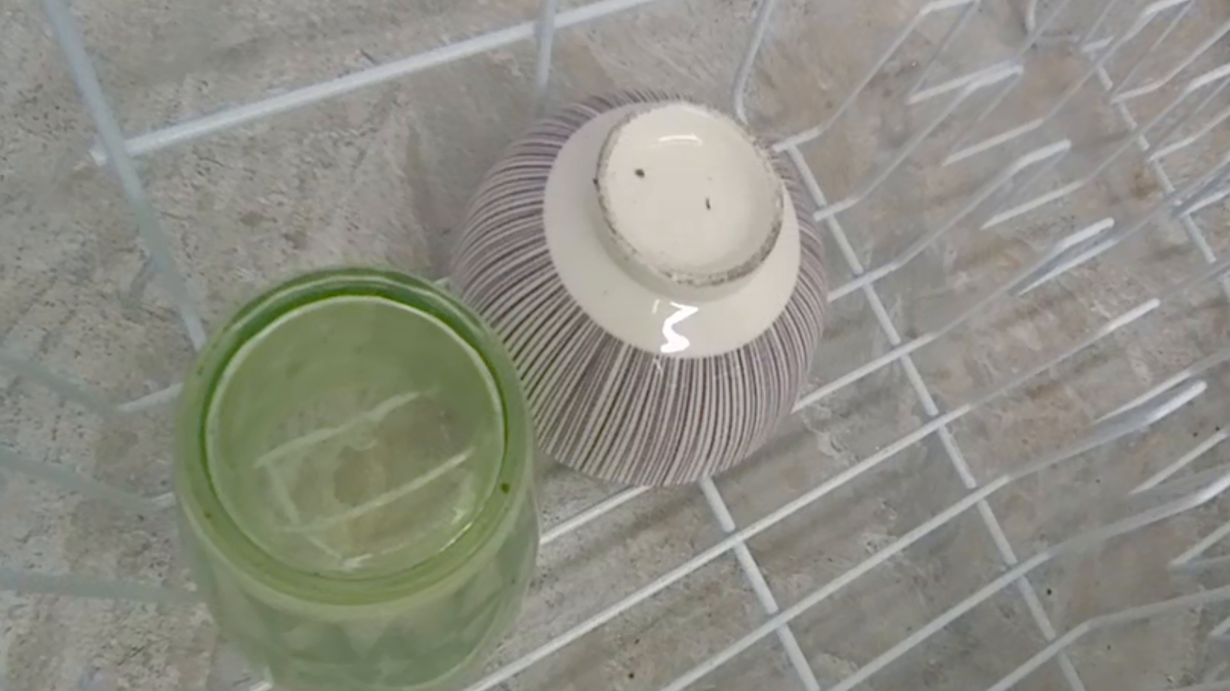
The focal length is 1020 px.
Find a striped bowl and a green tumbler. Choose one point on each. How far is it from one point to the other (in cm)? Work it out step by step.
Striped bowl: at (650, 284), depth ≈ 25.4 cm
Green tumbler: at (354, 466), depth ≈ 18.7 cm
Difference across the image ≈ 6.3 cm
Depth difference = 25.4 − 18.7 = 6.7 cm
Straight-line distance = √(difference across the image² + depth difference²) = √(6.3² + 6.7²) = 9.2 cm
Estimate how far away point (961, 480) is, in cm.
35.8
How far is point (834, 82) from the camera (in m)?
0.390
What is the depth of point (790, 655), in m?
0.319
